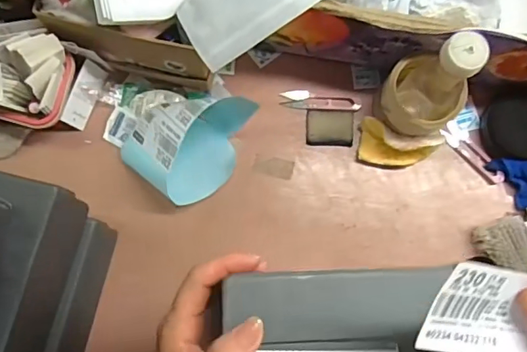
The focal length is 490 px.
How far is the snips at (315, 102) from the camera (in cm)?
62.4
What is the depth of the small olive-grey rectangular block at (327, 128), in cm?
61.7
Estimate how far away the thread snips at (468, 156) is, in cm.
61.8
